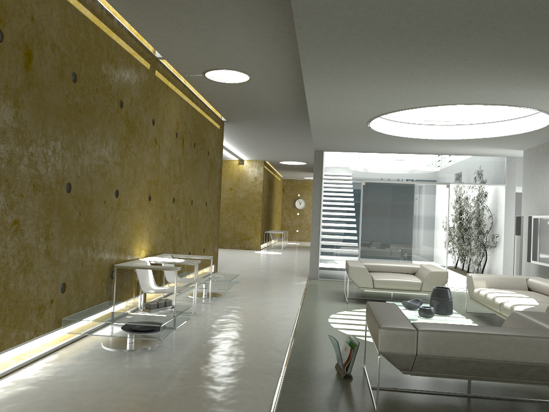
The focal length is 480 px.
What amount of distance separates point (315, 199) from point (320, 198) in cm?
11

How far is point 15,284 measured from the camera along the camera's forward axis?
360 centimetres

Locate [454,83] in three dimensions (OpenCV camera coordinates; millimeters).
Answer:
(1830, -1242, 4822)

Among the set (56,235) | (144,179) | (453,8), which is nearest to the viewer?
(453,8)

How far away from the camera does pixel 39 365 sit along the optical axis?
12.5 ft

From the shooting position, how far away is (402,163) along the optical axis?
32.4ft

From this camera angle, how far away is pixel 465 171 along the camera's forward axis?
9.75 m

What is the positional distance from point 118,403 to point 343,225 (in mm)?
7342

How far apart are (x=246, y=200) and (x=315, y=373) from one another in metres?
13.7

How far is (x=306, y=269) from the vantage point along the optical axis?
1185cm

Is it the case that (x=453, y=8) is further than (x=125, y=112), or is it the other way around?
(x=125, y=112)

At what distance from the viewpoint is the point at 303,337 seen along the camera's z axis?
16.6 feet

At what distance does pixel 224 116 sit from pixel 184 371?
271 inches

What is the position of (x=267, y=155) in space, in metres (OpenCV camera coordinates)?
(-0.23, -1.69, 16.02)

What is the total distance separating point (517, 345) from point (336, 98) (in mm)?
3475

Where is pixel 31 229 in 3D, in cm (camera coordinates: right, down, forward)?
(-193, 18, 377)

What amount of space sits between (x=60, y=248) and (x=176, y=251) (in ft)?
10.9

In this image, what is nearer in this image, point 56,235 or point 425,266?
point 56,235

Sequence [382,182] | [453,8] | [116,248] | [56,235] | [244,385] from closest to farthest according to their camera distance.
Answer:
[453,8] < [244,385] < [56,235] < [116,248] < [382,182]

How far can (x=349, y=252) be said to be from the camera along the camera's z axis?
392 inches

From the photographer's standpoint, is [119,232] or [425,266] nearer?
[119,232]

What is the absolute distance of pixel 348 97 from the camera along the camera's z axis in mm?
5558

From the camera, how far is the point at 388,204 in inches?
388
